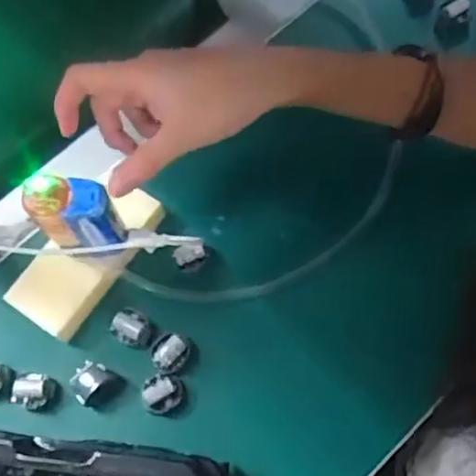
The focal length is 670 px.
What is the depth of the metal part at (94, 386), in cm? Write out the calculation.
Edges: (76, 368), (117, 393)
True size ≈ 3.3 cm
Size in the image = √((117 - 76)² + (393 - 368)²) = 48 px
Depth = focal length · true size / size in the image = 670 · 3.3 / 48 = 46.1 cm
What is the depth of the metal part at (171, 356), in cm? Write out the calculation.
Edges: (171, 333), (171, 374)
True size ≈ 2.9 cm
Size in the image = 374 - 333 = 41 px
Depth = focal length · true size / size in the image = 670 · 2.9 / 41 = 47.4 cm
